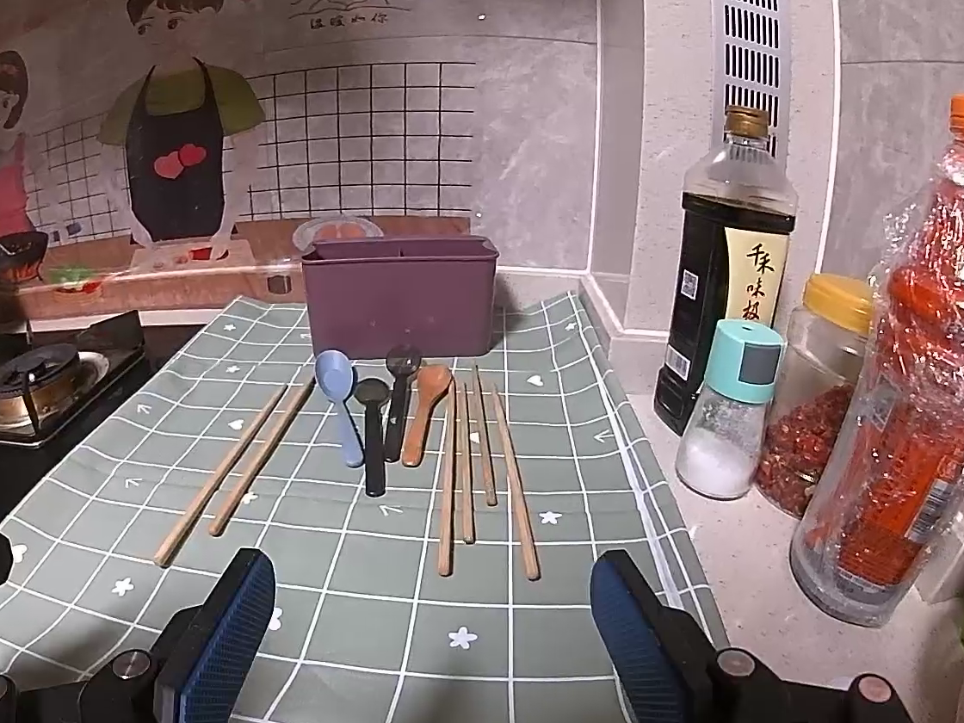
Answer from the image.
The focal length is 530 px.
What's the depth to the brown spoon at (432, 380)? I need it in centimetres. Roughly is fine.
approximately 46 centimetres
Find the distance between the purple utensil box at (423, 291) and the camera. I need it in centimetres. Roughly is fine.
approximately 49 centimetres
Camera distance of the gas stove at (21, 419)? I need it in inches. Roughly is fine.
approximately 16 inches
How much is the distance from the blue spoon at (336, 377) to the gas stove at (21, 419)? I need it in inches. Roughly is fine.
approximately 13 inches
